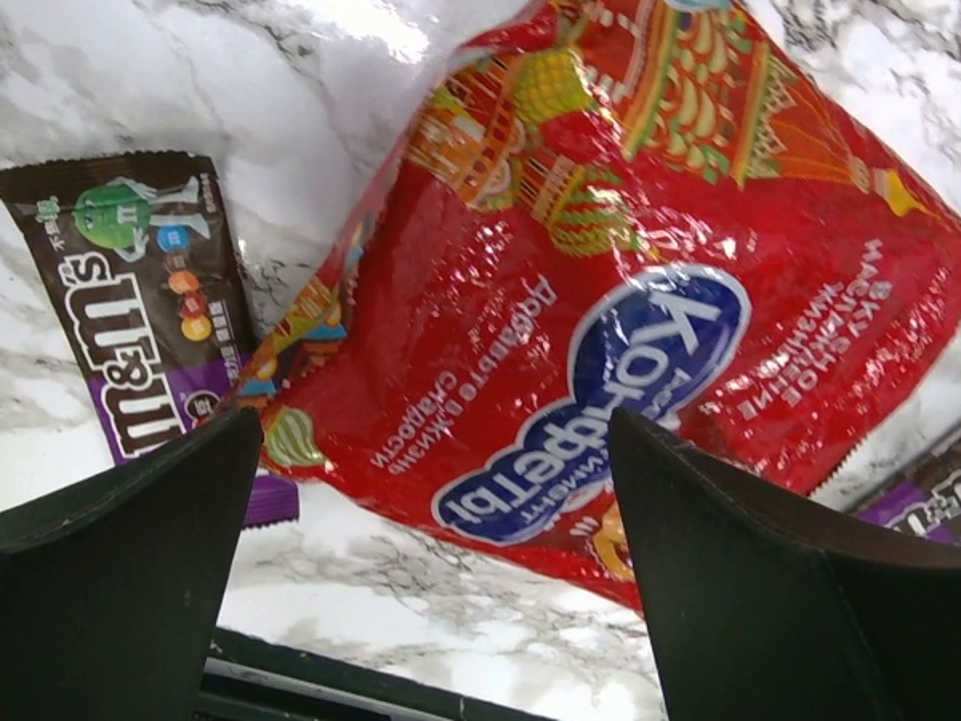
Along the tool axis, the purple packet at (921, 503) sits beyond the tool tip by 4.8 cm.
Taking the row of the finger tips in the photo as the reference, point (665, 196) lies above it.
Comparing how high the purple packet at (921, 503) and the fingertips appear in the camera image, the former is lower.
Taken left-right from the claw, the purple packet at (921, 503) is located 22.4 cm right.
